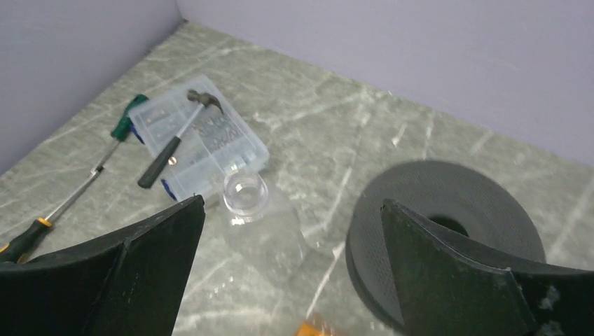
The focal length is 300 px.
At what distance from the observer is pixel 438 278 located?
3.36 inches

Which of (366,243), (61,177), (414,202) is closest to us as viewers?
(366,243)

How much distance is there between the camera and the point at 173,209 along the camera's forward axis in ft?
0.400

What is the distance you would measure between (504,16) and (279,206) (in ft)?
1.156

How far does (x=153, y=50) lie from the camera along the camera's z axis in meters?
0.632

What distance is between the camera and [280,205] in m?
0.237

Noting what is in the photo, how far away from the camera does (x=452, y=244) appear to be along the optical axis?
0.087 meters

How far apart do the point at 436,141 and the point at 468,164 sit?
5.6 centimetres

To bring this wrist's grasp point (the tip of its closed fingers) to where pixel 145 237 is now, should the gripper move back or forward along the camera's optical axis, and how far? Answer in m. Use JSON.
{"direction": "back", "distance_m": 0.053}

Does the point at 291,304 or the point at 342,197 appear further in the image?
the point at 342,197

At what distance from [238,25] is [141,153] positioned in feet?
1.018

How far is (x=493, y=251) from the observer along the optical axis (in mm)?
84

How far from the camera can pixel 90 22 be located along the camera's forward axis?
0.512 meters

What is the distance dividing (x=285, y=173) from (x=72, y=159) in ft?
1.113

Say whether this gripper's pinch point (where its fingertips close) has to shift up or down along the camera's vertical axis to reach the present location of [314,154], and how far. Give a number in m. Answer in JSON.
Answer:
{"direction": "up", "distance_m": 0.037}

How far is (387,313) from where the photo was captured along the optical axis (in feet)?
0.949

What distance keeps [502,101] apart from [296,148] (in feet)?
1.006

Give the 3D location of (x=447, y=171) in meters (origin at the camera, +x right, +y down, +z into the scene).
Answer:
(0.174, 0.006, 0.362)

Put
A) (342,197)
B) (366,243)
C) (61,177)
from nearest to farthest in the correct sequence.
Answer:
1. (366,243)
2. (342,197)
3. (61,177)

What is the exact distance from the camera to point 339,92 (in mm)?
525

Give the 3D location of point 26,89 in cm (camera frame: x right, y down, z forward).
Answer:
(-42.9, -11.9, 46.8)

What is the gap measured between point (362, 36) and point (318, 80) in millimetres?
108

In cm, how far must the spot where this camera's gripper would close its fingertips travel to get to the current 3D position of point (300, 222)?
26.4

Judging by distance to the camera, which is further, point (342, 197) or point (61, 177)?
point (61, 177)

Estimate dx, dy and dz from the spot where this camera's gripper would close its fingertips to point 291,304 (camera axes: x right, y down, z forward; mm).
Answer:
(-7, 143, 207)

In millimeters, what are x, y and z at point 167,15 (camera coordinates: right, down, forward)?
(-286, -319, 636)
